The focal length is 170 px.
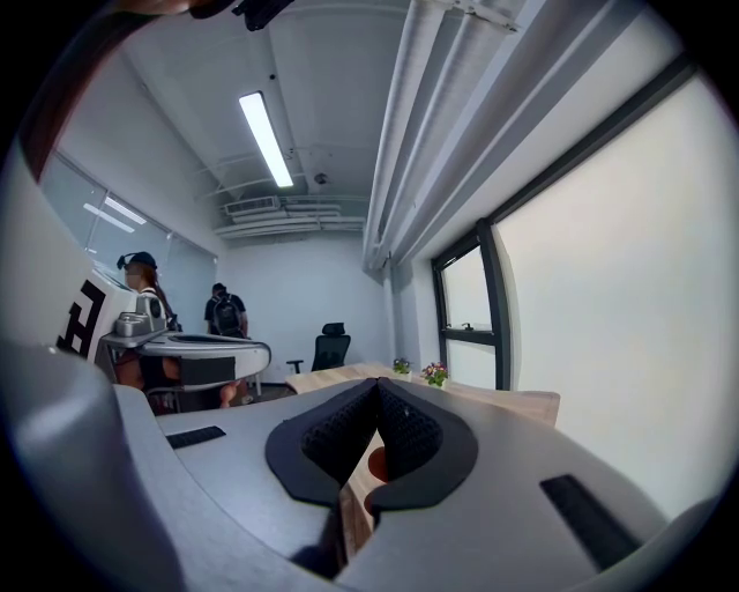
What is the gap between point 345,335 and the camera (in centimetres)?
227.0

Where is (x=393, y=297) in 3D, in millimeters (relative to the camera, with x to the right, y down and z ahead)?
(251, 49, 2686)

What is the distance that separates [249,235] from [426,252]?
3124 mm

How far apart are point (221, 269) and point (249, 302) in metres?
0.966

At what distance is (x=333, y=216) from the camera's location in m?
2.750

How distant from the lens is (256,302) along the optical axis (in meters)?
2.773

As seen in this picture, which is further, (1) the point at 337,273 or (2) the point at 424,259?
(1) the point at 337,273

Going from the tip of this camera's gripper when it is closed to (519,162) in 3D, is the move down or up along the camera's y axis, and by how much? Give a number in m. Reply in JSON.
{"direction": "up", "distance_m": 0.700}

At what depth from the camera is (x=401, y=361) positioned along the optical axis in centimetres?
92.9

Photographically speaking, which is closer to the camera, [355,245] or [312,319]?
[312,319]

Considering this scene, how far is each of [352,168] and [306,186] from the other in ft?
3.129

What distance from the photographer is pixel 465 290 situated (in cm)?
155.8

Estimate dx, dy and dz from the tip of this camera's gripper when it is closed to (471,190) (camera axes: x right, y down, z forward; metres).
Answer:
(0.579, -0.685, 0.780)

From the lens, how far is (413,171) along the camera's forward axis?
96.2cm

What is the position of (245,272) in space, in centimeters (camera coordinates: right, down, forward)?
(-249.1, -42.1, 282.6)

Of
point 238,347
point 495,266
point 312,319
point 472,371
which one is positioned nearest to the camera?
point 238,347

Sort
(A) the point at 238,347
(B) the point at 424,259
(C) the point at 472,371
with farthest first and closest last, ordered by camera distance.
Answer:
(B) the point at 424,259 → (C) the point at 472,371 → (A) the point at 238,347

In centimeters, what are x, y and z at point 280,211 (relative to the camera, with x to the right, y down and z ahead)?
(-164.1, -141.3, 256.0)

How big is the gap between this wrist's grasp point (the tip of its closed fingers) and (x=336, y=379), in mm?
1130

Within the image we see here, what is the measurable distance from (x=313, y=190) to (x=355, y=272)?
164.3cm

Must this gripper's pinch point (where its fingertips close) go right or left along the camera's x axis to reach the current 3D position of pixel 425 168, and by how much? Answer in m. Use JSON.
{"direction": "right", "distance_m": 0.305}

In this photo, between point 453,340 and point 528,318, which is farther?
point 453,340

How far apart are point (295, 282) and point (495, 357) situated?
3.058 meters

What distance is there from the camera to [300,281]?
2965 mm

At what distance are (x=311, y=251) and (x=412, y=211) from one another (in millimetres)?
2290

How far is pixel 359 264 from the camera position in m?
3.182

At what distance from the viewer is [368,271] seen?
3.186 m
